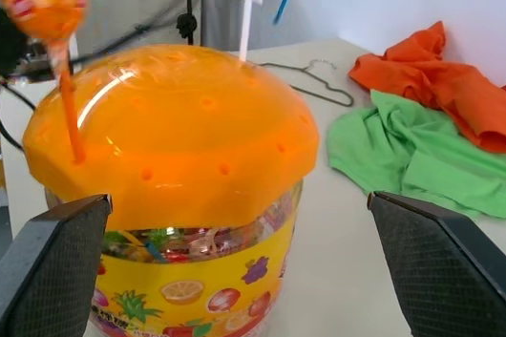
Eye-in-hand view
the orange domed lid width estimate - 13.7 cm.
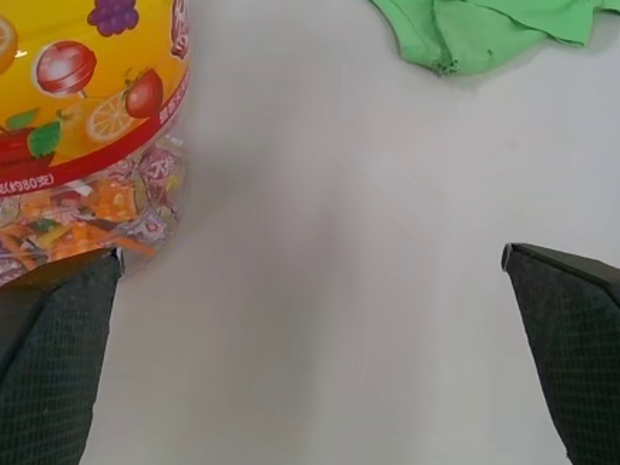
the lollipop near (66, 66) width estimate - 1.6 cm.
